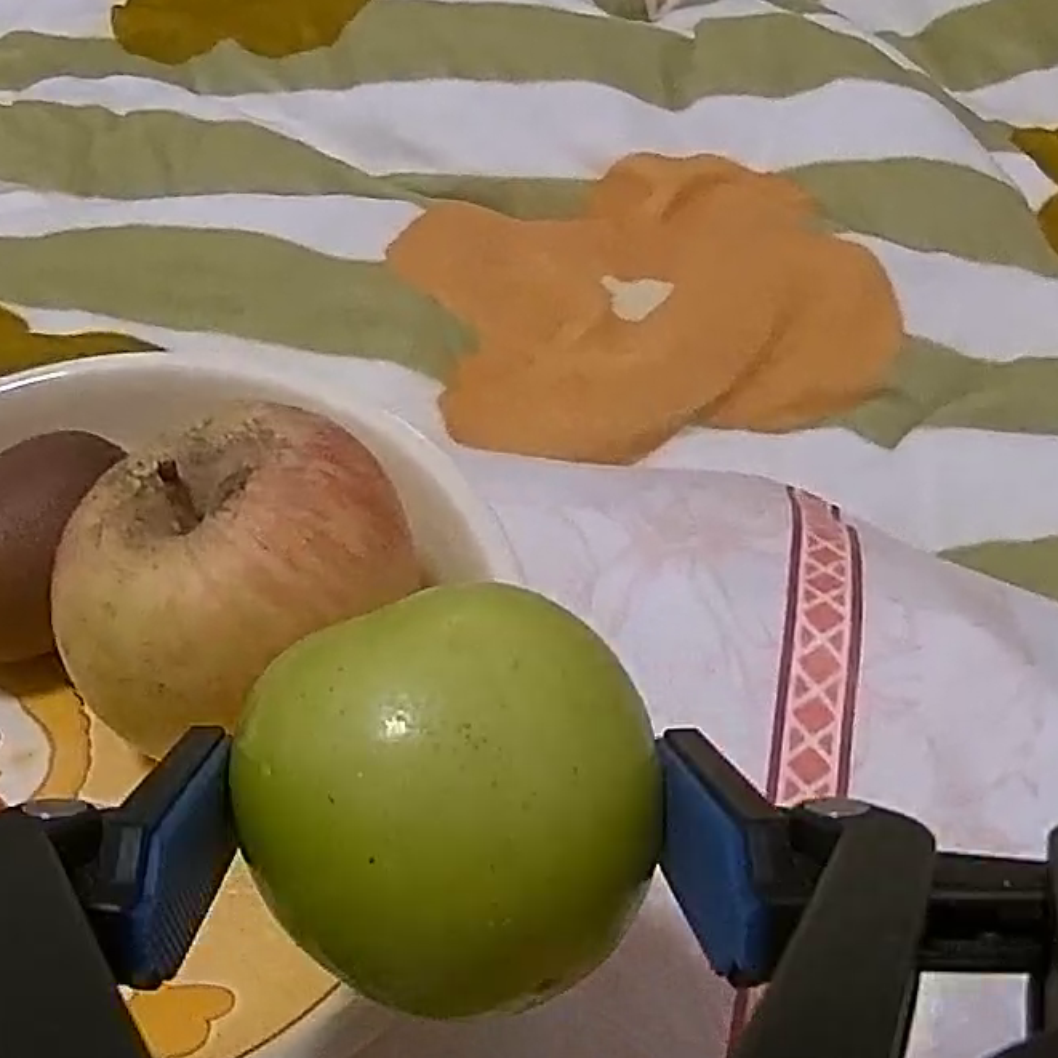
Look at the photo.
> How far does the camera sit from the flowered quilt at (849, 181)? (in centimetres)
I'd say 65.4cm.
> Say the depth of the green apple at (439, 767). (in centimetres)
Close to 11.7cm.
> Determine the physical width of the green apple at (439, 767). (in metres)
Just about 0.046m.
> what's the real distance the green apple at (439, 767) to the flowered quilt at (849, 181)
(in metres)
It's about 0.621m.
